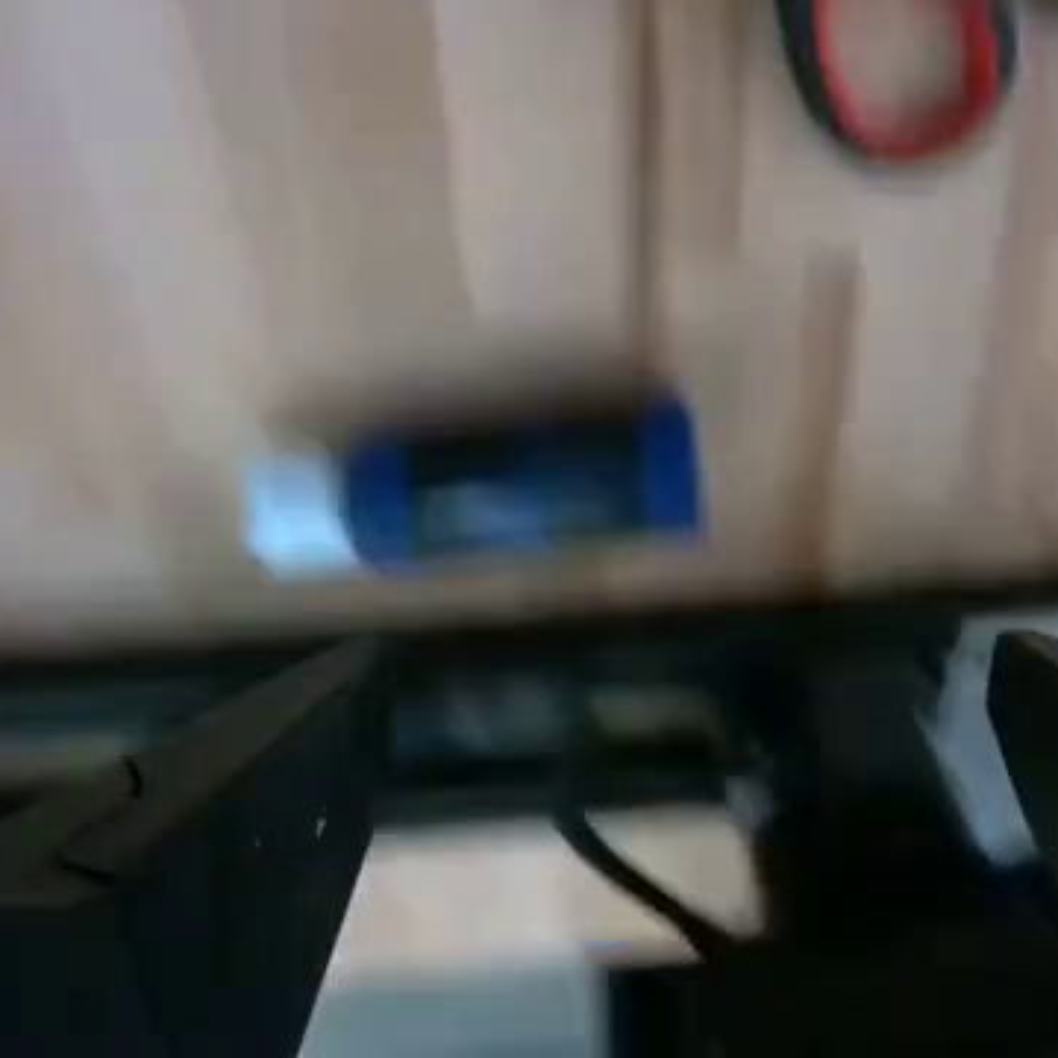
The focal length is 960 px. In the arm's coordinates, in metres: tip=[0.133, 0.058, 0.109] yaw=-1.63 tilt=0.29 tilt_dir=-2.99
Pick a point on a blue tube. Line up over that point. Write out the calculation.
Blue tube: at (480, 489)
Where the gripper would land: (646, 274)
Gap right in the picture ≈ -0.036 m
Gap up in the picture ≈ -0.036 m
Picture right, in the arm's axes = (cos(yaw), sin(yaw)) = (cos(-1.63), sin(-1.63)) = (-0.059, -0.998)
Picture up, in the arm's axes = (-sin(yaw), cos(yaw)) = (0.998, -0.059)
Move = gap right * picture right + gap up * picture up = -0.036 * (-0.059, -0.998) + (-0.036) * (0.998, -0.059) = (-0.034, 0.038) m
Target = tip + move = (0.133, 0.058) + (-0.034, 0.038) = (0.099, 0.096) m
Length of the move = sqrt((-0.034)^2 + 0.038^2) = 0.051 m
Already lined up (within 0.02 m)? 0.051 >= 0.02, so no
